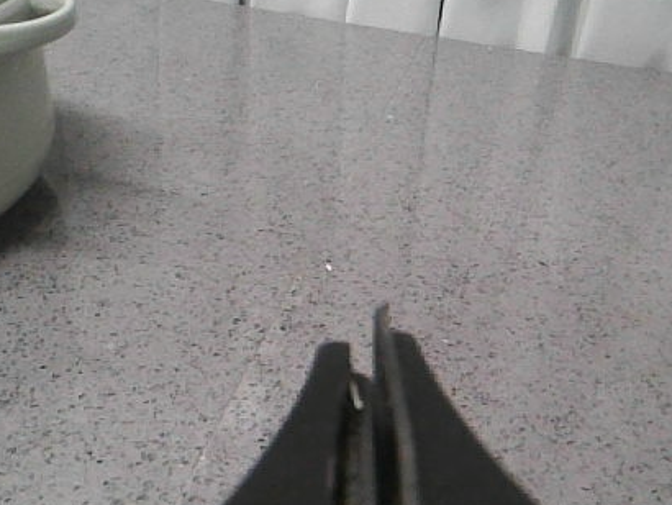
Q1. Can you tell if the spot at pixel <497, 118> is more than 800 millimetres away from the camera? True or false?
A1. False.

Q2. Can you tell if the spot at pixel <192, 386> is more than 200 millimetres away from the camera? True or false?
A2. True.

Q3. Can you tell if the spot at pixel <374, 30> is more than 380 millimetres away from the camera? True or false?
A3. True.

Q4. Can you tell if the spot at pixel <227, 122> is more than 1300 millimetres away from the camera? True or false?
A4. False.

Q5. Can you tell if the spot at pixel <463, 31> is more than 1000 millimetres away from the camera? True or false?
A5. False.

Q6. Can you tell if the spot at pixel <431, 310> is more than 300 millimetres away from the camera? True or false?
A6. True.

